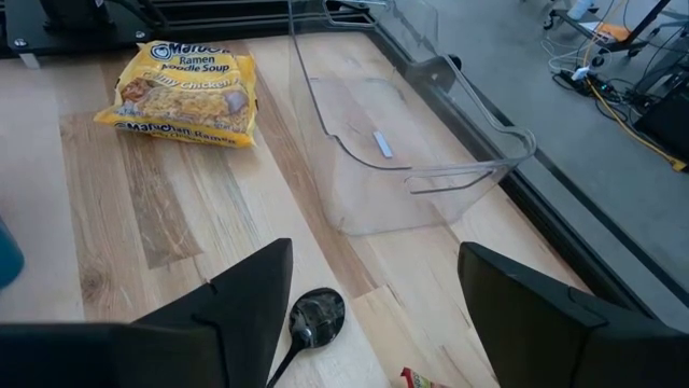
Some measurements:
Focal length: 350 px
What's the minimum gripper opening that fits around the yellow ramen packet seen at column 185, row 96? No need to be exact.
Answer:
Something like 5 inches.
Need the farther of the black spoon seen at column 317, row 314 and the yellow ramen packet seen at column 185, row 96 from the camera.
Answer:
The yellow ramen packet is more distant.
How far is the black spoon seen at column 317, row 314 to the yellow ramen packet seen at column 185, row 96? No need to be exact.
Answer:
My estimate is 9 inches.
